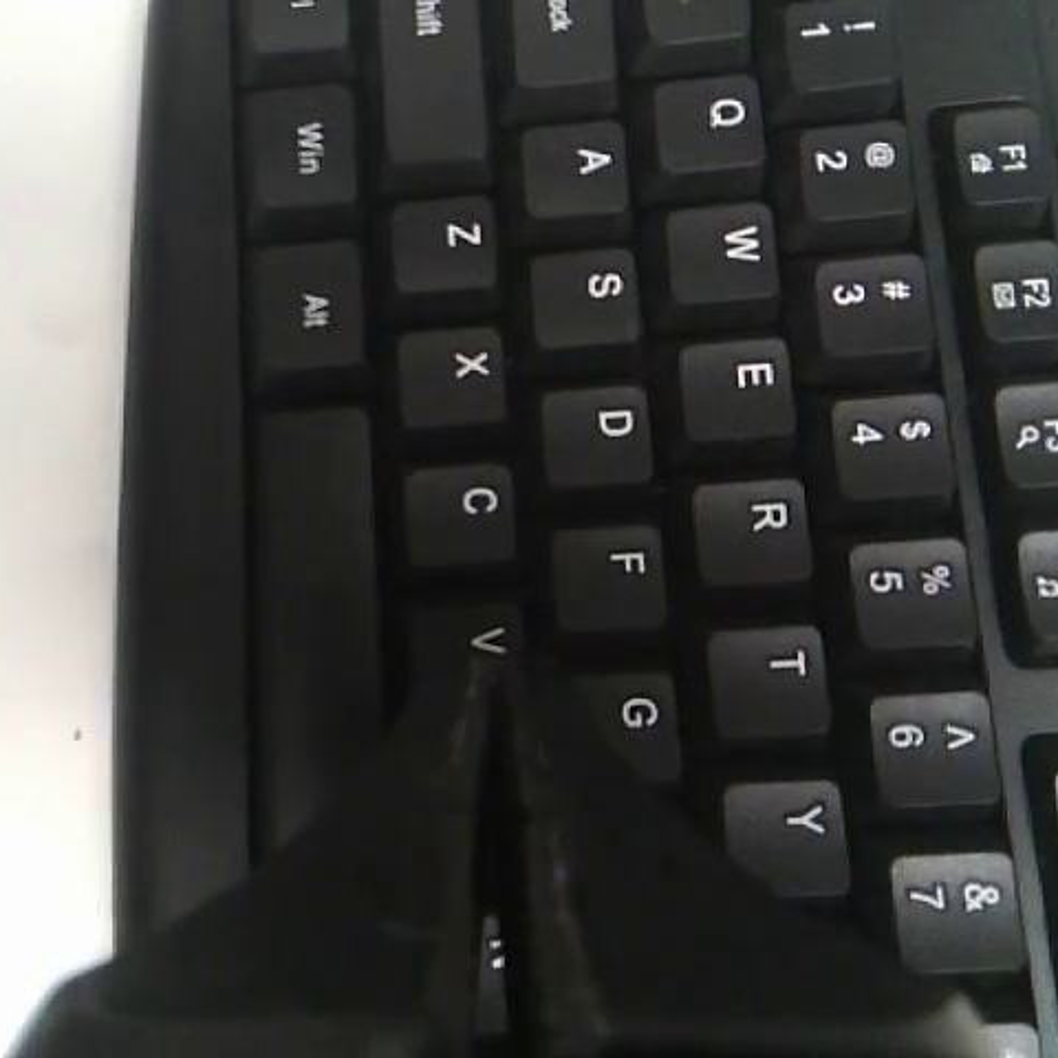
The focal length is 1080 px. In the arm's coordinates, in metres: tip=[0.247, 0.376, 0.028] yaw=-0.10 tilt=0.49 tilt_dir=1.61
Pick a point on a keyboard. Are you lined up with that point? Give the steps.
Keyboard: pixel (695, 351)
Going straight down, the gripper lands at: (500, 766)
Offset right in the image ≈ 0.026 m
Offset up in the image ≈ 0.055 m
Image right, in the arm's axes = (cos(yaw), sin(yaw)) = (cos(-0.10), sin(-0.10)) = (0.995, -0.100)
Image up, in the arm's axes = (-sin(yaw), cos(yaw)) = (0.100, 0.995)
Move = offset right * image right + offset up * image up = 0.026 * (0.995, -0.100) + 0.055 * (0.100, 0.995) = (0.031, 0.052) m
New position = tip + move = (0.247, 0.376) + (0.031, 0.052) = (0.278, 0.428) m
Distance to move = sqrt(0.031^2 + 0.052^2) = 0.061 m
Lined up (within 0.02 m)? 0.061 >= 0.02, so no
